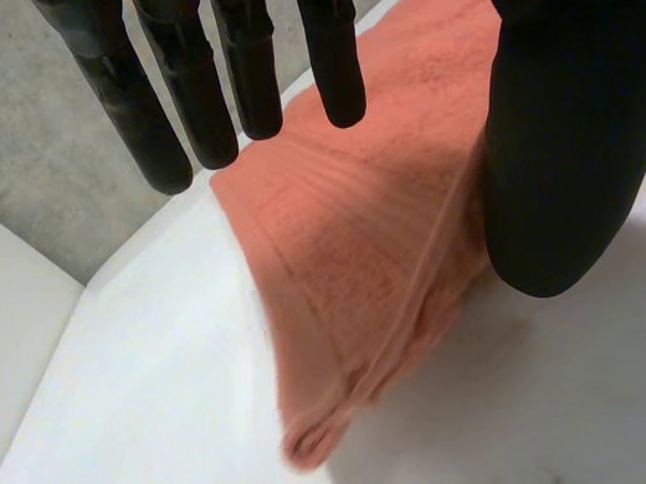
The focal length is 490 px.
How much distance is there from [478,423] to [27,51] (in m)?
0.596

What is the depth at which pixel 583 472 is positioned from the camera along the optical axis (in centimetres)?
11.0

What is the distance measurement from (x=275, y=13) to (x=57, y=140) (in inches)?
11.66

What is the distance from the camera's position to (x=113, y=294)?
1.485 ft

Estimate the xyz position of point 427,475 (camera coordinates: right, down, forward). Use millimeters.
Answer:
(28, 63, 131)

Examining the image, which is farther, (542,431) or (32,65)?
(32,65)

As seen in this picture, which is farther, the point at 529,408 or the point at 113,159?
the point at 113,159

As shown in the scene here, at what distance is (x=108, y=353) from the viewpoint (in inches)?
13.43

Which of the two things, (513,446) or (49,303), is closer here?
(513,446)

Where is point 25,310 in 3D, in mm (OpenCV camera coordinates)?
(-296, 69, 485)

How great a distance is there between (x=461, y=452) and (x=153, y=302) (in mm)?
277

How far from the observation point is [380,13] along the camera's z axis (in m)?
0.547

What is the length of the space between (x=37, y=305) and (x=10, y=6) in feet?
1.044

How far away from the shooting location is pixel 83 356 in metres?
0.378

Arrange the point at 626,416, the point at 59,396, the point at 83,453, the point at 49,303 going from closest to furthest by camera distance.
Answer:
the point at 626,416 < the point at 83,453 < the point at 59,396 < the point at 49,303

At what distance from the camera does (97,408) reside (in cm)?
28.1

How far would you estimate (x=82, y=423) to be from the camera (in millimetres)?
283

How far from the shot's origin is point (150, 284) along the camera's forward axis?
39.3 centimetres

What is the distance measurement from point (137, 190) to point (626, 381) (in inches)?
22.94

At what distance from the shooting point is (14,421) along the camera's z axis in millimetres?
372

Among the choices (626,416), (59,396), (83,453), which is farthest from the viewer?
(59,396)

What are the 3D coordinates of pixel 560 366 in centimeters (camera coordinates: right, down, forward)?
(6.4, 3.3, 13.0)

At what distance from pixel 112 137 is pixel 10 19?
0.504ft
